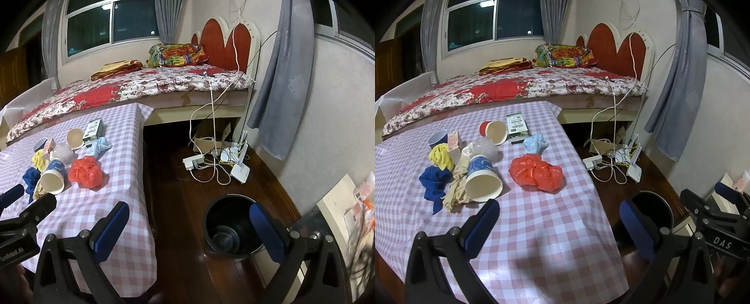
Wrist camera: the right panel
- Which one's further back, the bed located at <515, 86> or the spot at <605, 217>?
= bed located at <515, 86>
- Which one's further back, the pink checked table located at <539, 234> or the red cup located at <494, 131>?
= red cup
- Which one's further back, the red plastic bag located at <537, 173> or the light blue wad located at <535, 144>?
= light blue wad
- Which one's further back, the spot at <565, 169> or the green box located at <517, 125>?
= green box located at <517, 125>
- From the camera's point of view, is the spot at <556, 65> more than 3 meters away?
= no
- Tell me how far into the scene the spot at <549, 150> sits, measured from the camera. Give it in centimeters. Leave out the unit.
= 37.3
